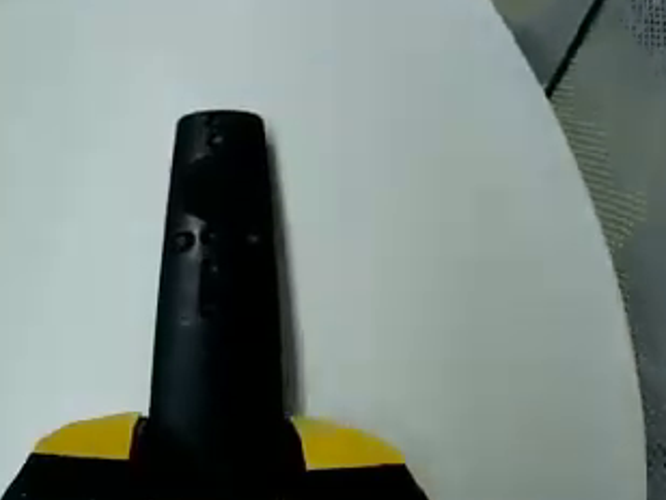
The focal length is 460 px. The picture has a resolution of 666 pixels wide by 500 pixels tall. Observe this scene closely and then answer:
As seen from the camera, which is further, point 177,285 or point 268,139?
point 268,139

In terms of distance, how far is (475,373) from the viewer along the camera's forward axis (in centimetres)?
14.6

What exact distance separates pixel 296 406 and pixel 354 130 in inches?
4.65

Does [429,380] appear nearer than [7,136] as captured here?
Yes

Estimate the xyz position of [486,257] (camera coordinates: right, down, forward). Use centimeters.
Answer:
(5.9, 0.4, 16.9)

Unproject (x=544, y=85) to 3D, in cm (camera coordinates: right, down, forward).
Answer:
(12.8, -8.8, 23.4)

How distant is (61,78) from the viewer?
0.675ft

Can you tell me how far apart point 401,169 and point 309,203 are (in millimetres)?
43

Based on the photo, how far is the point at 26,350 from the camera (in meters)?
0.134

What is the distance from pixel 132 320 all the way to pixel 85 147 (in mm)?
91

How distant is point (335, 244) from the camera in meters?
0.167

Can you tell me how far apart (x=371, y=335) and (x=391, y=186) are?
0.062m

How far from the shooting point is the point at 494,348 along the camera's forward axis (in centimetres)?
15.1

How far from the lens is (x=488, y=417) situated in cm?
13.9

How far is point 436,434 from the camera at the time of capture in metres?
0.136

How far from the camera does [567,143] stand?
21.7 cm

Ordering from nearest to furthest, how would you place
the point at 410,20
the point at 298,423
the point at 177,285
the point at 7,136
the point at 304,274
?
the point at 298,423
the point at 177,285
the point at 304,274
the point at 7,136
the point at 410,20

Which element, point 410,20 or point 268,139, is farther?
point 410,20

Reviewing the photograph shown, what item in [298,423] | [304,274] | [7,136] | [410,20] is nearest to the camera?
[298,423]

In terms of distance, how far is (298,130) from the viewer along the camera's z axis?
7.61 inches

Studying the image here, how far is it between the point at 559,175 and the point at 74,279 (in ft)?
0.690

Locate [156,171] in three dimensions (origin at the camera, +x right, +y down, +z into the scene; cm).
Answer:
(-7.3, -3.2, 17.7)

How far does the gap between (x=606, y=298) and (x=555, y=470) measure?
7.1 cm
